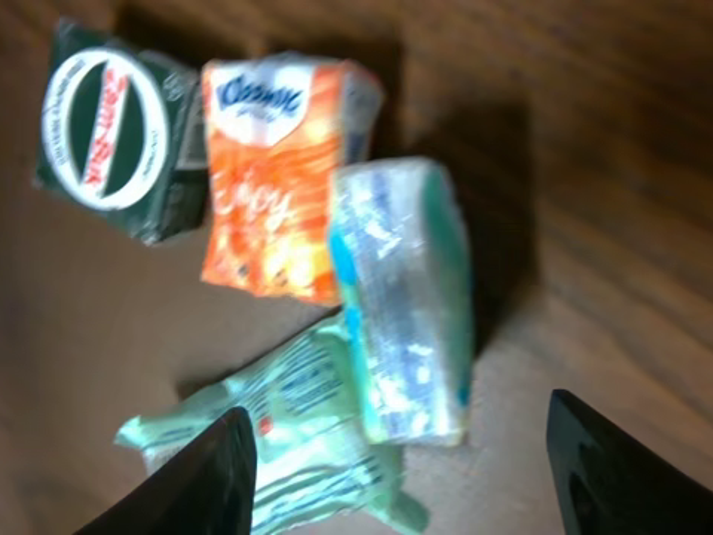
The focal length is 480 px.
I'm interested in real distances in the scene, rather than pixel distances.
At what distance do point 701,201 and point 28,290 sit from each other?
0.942 feet

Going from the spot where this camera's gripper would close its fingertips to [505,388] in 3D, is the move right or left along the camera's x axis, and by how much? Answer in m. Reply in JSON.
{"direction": "right", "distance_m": 0.046}

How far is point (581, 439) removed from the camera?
0.239ft

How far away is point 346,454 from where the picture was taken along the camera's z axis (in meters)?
0.152

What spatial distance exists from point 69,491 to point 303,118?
0.245 meters

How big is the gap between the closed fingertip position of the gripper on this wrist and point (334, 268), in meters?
0.053

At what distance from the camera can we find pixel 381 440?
13.6 centimetres

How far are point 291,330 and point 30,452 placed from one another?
0.185m

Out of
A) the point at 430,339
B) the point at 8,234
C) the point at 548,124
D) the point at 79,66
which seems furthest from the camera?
the point at 8,234

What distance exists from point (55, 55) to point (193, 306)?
0.350 feet

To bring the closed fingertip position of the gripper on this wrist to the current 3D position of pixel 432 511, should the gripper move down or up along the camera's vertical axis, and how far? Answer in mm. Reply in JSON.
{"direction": "down", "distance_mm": 61}

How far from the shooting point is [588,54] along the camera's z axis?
13.8 cm

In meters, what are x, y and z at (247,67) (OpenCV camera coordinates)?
(-0.033, -0.061, 0.149)

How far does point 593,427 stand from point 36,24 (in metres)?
0.258

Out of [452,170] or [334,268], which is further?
[452,170]

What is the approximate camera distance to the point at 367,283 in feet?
0.414

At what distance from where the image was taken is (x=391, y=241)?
12.2 centimetres

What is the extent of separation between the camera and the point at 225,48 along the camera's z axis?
182mm

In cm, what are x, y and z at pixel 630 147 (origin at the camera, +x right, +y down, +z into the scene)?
(8.2, -3.6, 13.8)

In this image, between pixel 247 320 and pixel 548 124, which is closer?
pixel 548 124

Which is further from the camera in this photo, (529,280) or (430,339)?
(529,280)

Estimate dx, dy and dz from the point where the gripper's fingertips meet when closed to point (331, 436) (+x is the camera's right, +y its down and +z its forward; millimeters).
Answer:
(-14, 19, 59)

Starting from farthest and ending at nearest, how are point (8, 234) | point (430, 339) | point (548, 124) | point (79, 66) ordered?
point (8, 234)
point (79, 66)
point (548, 124)
point (430, 339)

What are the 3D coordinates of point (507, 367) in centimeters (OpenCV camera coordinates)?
(5.2, 3.5, 16.4)

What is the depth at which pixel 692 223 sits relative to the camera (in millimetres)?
135

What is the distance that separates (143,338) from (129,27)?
13.1 centimetres

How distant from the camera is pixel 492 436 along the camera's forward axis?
17.1 centimetres
